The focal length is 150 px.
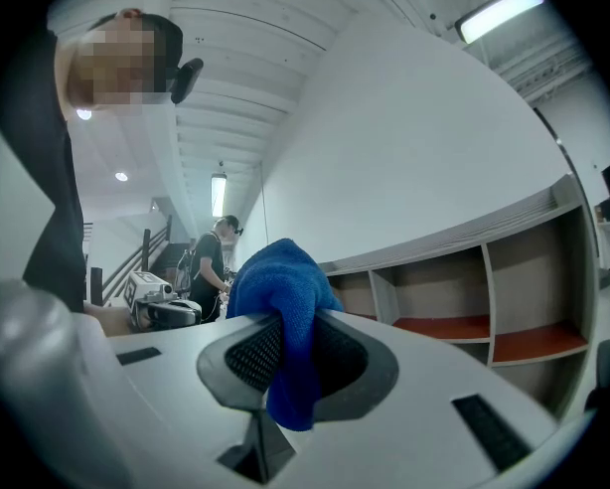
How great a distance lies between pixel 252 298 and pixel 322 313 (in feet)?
0.160

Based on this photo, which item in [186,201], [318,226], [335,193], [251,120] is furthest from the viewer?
[186,201]

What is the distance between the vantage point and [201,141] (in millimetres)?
1388

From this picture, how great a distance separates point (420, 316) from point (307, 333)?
20.93 inches

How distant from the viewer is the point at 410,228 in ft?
1.473

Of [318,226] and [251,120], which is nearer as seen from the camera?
[318,226]

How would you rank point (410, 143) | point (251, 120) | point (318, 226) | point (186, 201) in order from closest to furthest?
1. point (410, 143)
2. point (318, 226)
3. point (251, 120)
4. point (186, 201)

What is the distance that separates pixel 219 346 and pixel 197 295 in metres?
1.277

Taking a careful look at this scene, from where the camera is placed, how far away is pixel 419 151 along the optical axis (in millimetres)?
386

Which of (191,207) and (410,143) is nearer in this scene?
(410,143)

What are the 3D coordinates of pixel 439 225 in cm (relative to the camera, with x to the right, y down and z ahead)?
(41.4, -5.6, 36.6)

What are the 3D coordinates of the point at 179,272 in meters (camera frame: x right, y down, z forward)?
(-1.015, 0.238, 0.997)

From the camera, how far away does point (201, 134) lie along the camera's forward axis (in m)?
1.292

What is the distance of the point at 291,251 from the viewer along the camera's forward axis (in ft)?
0.374

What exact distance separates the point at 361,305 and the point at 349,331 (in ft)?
2.146

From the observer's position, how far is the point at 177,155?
4.510 feet

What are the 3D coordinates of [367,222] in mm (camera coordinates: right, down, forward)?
(267, -95, 610)

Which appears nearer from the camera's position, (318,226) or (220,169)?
(318,226)

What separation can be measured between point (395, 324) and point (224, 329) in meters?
0.552

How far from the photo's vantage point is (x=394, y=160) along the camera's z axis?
472 mm

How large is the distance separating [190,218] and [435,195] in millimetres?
3821

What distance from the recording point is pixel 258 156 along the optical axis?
6.182ft

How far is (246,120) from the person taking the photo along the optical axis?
1300mm
